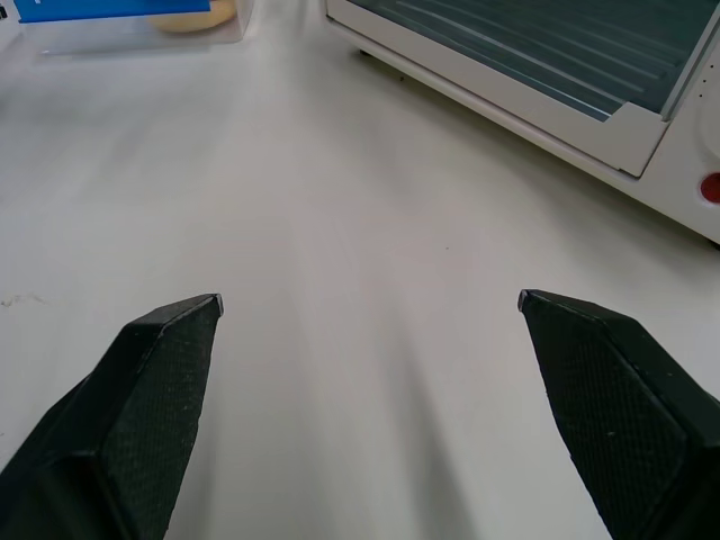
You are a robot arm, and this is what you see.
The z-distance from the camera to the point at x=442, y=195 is 9.6 inches.
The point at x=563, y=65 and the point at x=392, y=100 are 4.5 inches apart.
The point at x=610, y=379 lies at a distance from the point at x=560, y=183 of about 7.6 inches.
